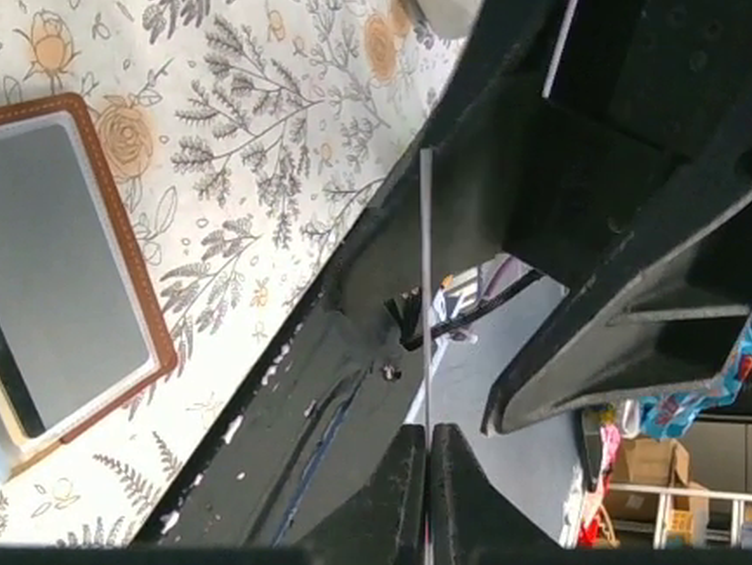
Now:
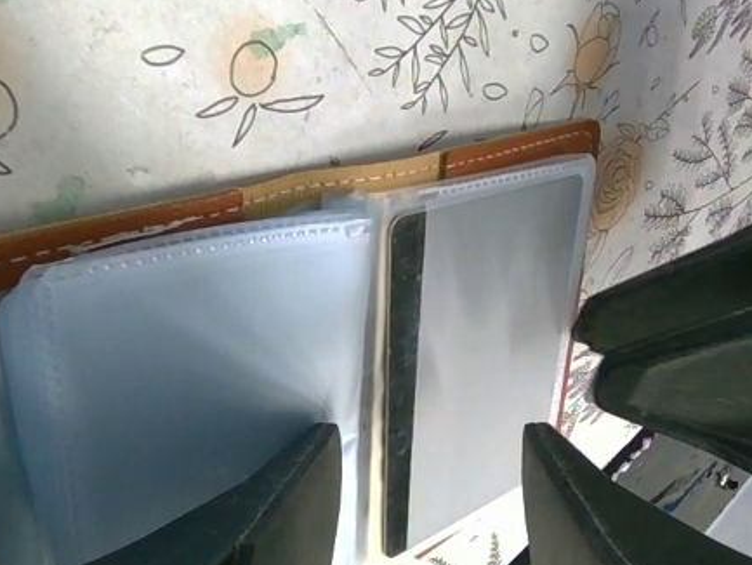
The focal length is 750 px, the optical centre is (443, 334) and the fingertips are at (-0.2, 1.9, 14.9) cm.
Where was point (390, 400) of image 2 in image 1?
out of view
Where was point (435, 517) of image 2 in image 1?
[62, 400]
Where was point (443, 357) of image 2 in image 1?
[1, 268]
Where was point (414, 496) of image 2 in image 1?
[30, 384]
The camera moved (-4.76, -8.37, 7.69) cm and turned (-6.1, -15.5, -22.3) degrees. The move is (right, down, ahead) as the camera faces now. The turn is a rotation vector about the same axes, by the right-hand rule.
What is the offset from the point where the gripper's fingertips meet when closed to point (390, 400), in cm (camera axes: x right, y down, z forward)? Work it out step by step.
Match in image 1: out of view, so can't triangulate
Depth by eye ≈ 15.3 cm
Right of the camera = (x − centre x) × depth / focal length = (390 − 443) × 15.3 / 750 = -1.1 cm
Down from the camera = (y − centre y) × depth / focal length = (400 − 334) × 15.3 / 750 = 1.3 cm
Offset = (right, down, depth) − fingertips = (-1.1, 1.3, 15.3) − (-0.2, 1.9, 14.9) = (-0.9, -0.6, 0.4) cm
Between the fingers? maybe
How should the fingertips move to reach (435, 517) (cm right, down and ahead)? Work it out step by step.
Match in image 1: (62, 400)
Lens distortion: small
With the camera's turn undone = (62, 400) rotated by (6.1, 15.5, 22.3) degrees = (304, 220)
Disparity in y = 220 − 517 = -297 px
Pixels from centre = 220 − 334 = -114 px
Depth = (focal length × move down − pixels from centre × move ahead) / disparity = (750 × (-8.37) − (-114) × 7.69) / (-297) = (-6277.5 − (-876.66)) / (-297) = -5400.84 / (-297) = 18.2 cm
Right of the camera = (x − centre x) × depth / focal length = (435 − 443) × 18.2 / 750 = -0.2 cm
Down from the camera = (y − centre y) × depth / focal length = (517 − 334) × 18.2 / 750 = 4.4 cm
Offset = (right, down, depth) − fingertips = (-0.2, 4.4, 18.2) − (-0.2, 1.9, 14.9) = (0.0, 2.5, 3.3) cm
Between the fingers? no
